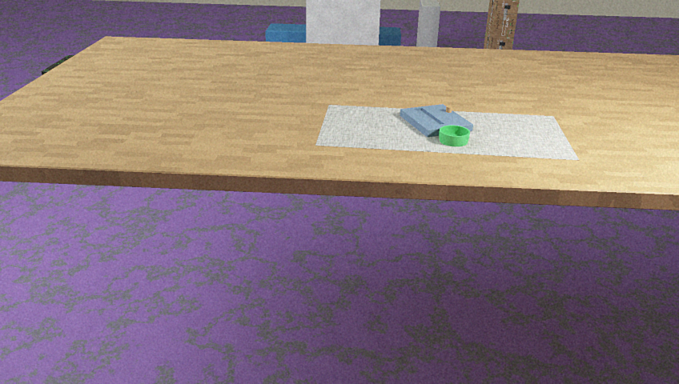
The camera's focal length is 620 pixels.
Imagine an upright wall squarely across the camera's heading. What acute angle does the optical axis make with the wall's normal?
28 deg.
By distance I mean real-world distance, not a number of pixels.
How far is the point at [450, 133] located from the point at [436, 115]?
7 cm.
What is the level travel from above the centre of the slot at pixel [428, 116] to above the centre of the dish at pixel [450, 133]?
9 cm.
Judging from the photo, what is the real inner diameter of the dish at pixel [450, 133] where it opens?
5 cm.
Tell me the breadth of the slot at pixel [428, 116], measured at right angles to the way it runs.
2 cm.
